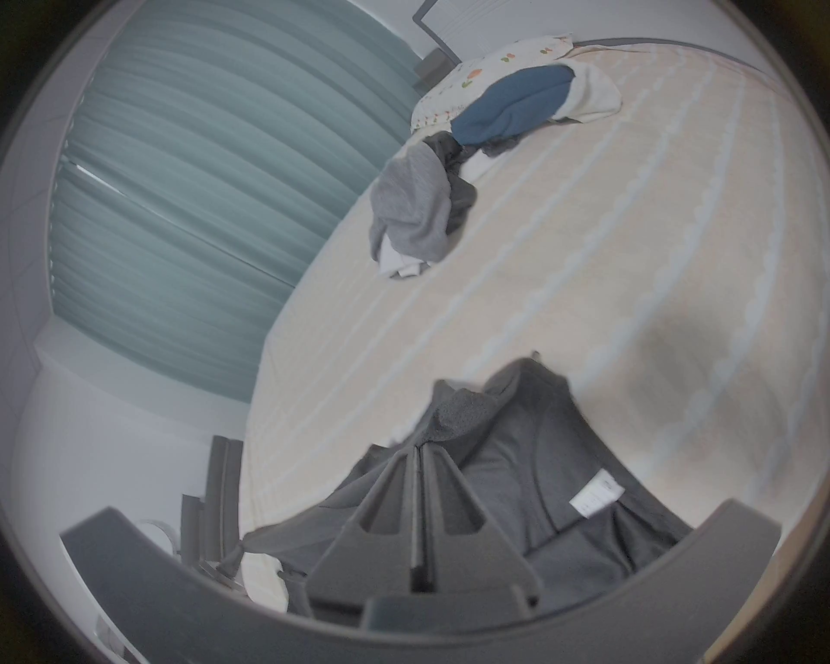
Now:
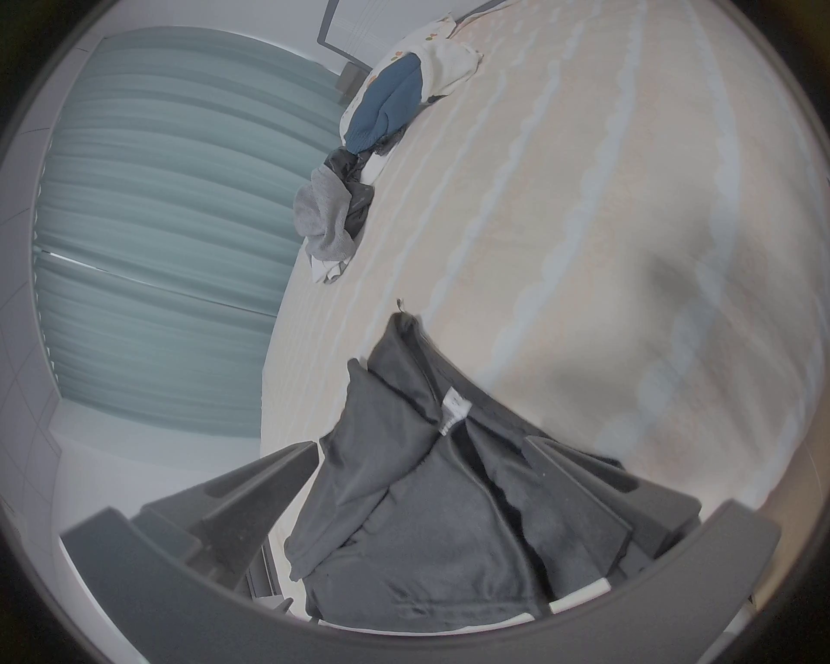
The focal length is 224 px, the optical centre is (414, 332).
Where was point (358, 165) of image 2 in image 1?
[459, 158]
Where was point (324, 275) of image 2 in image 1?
[396, 269]
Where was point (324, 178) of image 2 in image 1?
[427, 160]
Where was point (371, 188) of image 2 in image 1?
[473, 189]
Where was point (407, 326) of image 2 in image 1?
[553, 386]
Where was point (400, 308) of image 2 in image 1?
[534, 357]
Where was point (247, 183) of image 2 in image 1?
[299, 141]
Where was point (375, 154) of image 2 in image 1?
[481, 153]
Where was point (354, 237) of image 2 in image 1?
[448, 239]
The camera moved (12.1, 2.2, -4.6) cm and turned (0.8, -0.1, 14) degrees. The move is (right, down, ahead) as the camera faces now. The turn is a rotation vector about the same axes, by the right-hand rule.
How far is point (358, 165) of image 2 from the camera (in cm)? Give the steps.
Match in image 1: (459, 158)
Lens distortion: too large to triangulate
Estimated depth ≈ 39.1 cm
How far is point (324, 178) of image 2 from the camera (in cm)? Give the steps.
Match in image 1: (427, 160)
Lens distortion: too large to triangulate
Estimated depth ≈ 34.9 cm
